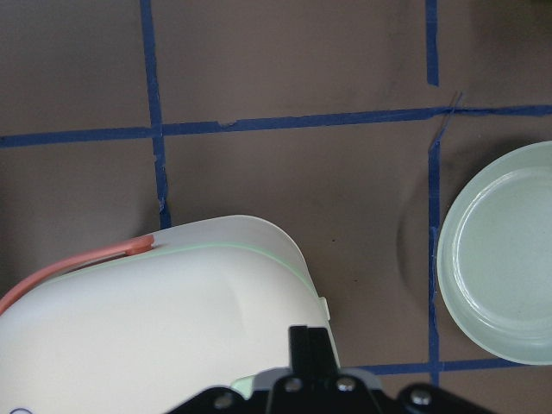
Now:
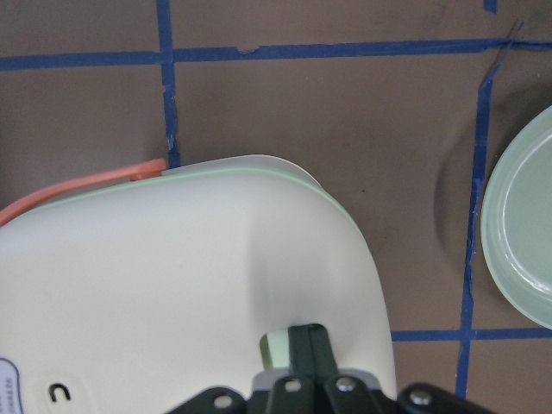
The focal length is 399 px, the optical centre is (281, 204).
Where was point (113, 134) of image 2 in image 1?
[110, 199]
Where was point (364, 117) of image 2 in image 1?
[331, 177]
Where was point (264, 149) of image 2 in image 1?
[244, 207]
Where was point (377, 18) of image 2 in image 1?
[337, 94]
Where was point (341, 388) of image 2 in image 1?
on the gripper
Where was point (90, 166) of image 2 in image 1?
[90, 227]
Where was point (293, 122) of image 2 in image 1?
[269, 183]
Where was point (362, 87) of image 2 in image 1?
[328, 151]
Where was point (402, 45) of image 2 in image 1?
[360, 115]
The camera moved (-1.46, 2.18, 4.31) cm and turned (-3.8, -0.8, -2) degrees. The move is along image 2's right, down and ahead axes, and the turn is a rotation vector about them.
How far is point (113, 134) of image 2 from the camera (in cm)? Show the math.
In image 1: (110, 199)
Lens distortion: small
Corrected for the turn = (110, 199) rotated by (3.8, 0.8, 2) degrees = (117, 167)
Shift in y = 167 - 134 = 33 px
Pixels from centre = 167 - 204 = -37 px
Depth = (focal length * move down - pixels from centre * move ahead) / shift = (399 * 2.18 - (-37) * 4.31) / 33 = (869.82 - (-159.47)) / 33 = 1029.29 / 33 = 31.2 cm
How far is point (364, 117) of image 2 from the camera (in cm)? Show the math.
In image 1: (331, 177)
Lens distortion: small
Corrected for the turn = (331, 177) rotated by (3.8, 0.8, 2) degrees = (338, 152)
Shift in y = 152 - 117 = 35 px
Pixels from centre = 152 - 204 = -52 px
Depth = (focal length * move down - pixels from centre * move ahead) / shift = (399 * 2.18 - (-52) * 4.31) / 35 = (869.82 - (-224.12)) / 35 = 1093.94 / 35 = 31.3 cm
